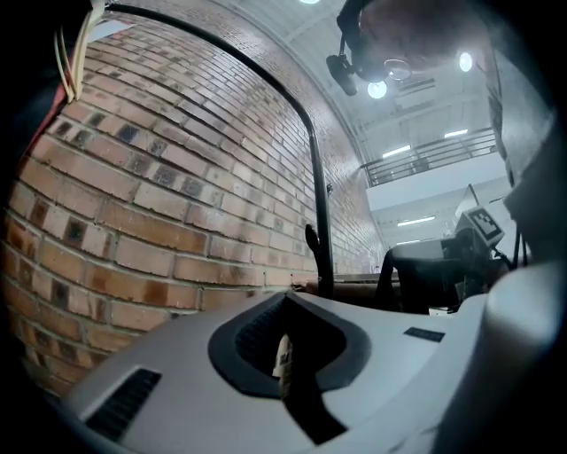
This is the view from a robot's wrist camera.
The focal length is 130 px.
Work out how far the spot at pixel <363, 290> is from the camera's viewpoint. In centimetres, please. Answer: 28 centimetres
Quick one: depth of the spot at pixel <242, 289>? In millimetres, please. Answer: 328 millimetres
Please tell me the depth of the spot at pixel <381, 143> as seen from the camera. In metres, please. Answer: 3.97 metres
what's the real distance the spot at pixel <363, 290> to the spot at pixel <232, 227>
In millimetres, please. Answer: 373 millimetres
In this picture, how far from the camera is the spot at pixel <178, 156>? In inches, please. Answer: 10 inches
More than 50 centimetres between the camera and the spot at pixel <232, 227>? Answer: No
